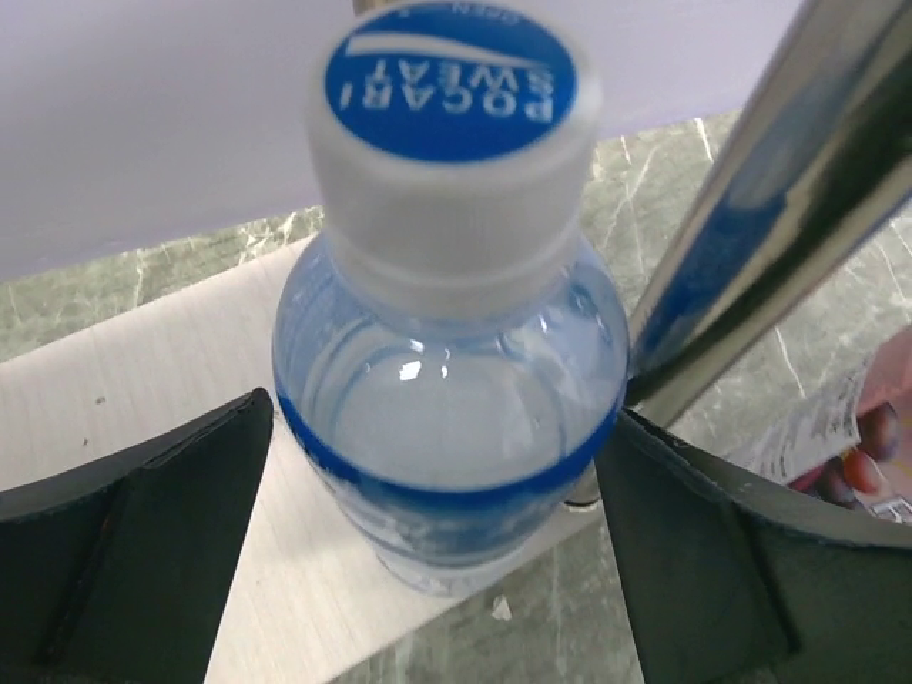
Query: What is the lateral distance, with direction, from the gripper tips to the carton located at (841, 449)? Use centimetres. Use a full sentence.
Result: Measured sideways from the fingers, the position of the carton located at (841, 449) is 12.5cm to the right.
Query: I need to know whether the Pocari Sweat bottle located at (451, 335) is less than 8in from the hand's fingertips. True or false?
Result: true
